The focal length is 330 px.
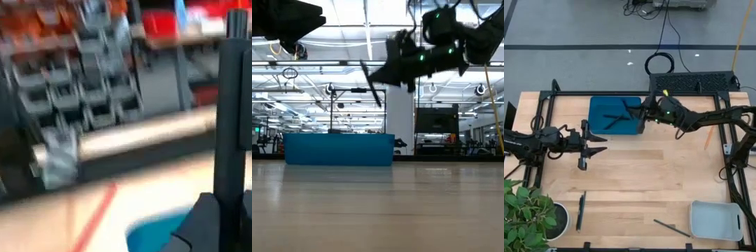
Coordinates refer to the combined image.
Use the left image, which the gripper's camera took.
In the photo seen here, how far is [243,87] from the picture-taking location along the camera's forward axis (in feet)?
0.307

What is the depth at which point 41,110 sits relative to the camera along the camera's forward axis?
88.23 inches

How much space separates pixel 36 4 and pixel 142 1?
1.619 meters

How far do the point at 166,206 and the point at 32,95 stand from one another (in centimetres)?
188.0

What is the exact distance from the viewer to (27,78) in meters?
2.167

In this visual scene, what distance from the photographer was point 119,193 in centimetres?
49.9

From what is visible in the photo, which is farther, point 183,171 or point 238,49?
point 183,171

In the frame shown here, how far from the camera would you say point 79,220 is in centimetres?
46.1

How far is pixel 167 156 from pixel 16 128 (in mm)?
225

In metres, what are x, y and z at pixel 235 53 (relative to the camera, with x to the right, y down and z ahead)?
(0.032, -0.021, 0.094)

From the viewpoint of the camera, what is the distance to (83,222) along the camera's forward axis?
1.498 ft

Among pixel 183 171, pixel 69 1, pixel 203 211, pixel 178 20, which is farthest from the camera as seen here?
pixel 178 20

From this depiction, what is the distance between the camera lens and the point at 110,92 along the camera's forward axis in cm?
222.2

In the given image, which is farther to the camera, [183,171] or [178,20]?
[178,20]

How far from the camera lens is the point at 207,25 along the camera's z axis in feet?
7.419

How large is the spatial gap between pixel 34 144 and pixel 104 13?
162.4 cm

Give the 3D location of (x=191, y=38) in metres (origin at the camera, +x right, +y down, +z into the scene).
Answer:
(0.429, -0.562, 2.140)
